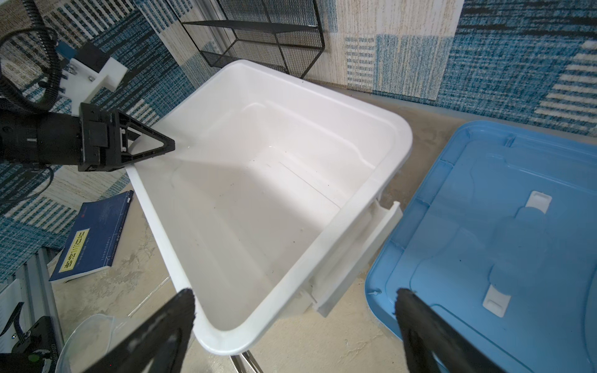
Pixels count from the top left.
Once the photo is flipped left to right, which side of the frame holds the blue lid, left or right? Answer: left
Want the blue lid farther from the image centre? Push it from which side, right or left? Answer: left
